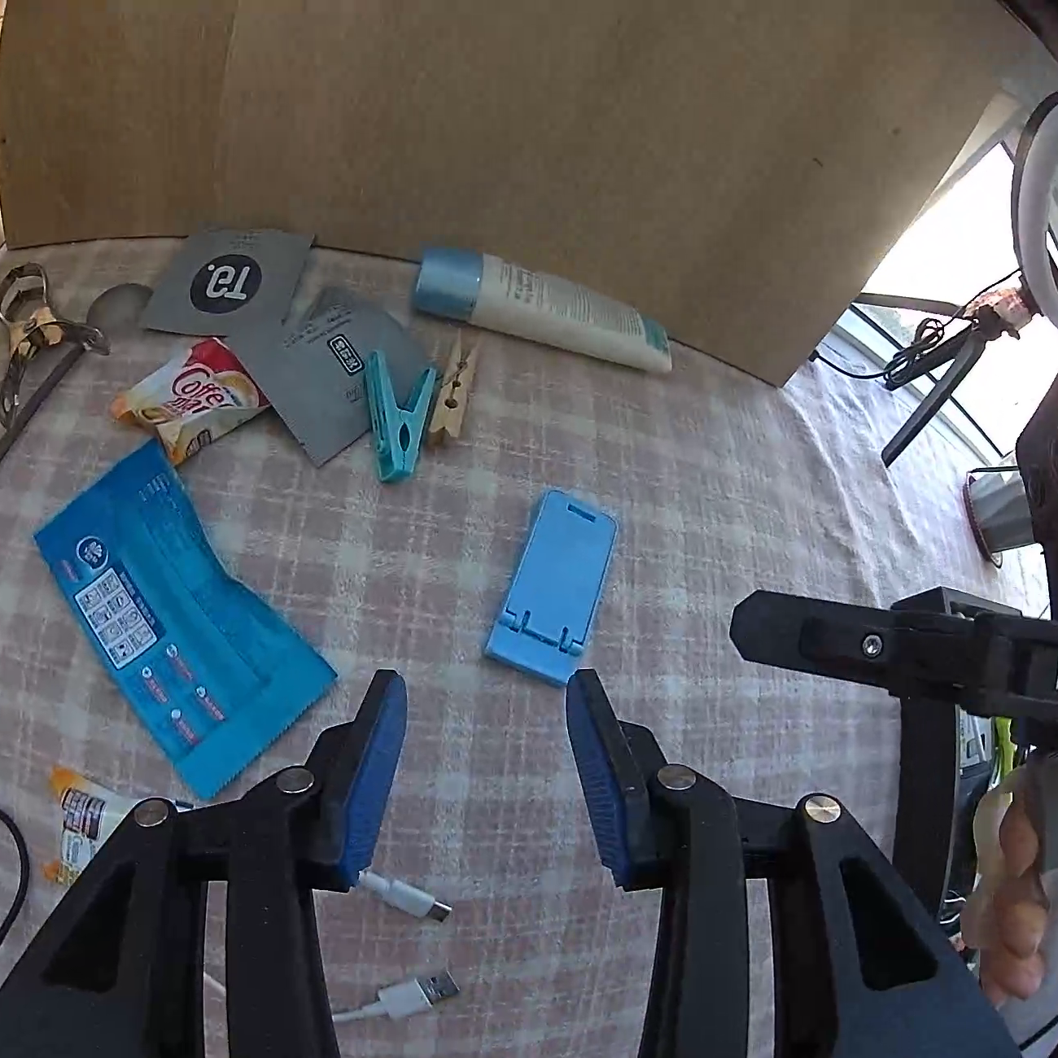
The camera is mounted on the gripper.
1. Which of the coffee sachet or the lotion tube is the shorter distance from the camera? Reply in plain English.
I'd say the coffee sachet.
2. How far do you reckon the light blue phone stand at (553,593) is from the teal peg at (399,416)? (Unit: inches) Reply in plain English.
3.4 in
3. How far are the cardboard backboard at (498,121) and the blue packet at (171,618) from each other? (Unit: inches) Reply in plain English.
Around 9.2 in.
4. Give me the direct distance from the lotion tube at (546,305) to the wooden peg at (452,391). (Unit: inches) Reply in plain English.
roughly 2.5 in
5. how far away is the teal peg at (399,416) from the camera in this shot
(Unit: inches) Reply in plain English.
It's roughly 6.9 in from the lens.
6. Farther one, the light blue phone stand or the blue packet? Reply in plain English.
The light blue phone stand is farther.
